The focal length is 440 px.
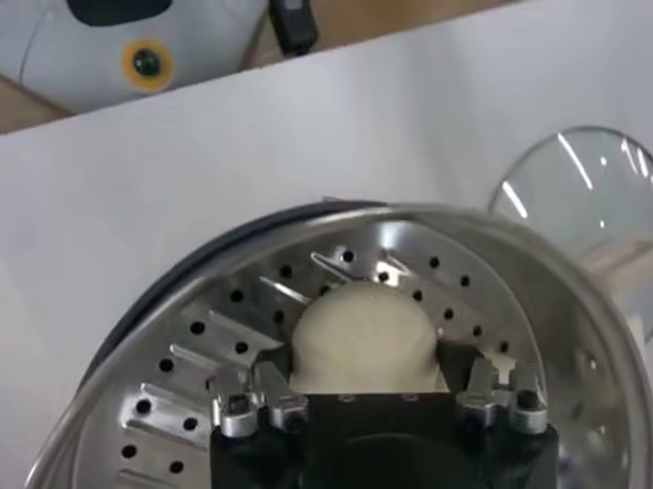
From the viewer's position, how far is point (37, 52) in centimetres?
76.3

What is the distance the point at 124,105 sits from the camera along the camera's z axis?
35.4 cm

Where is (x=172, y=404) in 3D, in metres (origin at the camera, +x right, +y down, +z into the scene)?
(-0.079, 0.083, 0.227)

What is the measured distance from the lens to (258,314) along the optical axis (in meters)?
0.243

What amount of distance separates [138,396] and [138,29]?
763mm

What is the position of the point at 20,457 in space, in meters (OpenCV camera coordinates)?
(-0.233, 0.163, 0.340)

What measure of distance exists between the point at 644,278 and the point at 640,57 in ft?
0.876

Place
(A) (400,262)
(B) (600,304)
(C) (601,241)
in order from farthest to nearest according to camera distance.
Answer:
(C) (601,241)
(A) (400,262)
(B) (600,304)

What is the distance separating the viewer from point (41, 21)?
75.3 centimetres

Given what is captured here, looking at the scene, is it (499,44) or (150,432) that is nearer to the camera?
(150,432)

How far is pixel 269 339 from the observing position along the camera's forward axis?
25.8cm

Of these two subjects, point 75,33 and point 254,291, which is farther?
point 75,33

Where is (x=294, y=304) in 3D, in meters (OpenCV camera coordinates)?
(-0.018, 0.035, 0.254)

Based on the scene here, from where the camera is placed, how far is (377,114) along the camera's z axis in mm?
414

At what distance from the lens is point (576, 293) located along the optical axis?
22.4 cm

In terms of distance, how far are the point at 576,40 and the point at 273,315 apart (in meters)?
0.461

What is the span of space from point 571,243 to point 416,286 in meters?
0.310

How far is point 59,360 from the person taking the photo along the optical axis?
34.5 centimetres

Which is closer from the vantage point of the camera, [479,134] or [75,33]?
[479,134]

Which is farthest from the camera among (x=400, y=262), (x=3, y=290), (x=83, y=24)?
(x=83, y=24)

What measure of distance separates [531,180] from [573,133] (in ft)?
0.257

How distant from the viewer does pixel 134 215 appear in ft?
1.167

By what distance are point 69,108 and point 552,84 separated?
0.778 metres
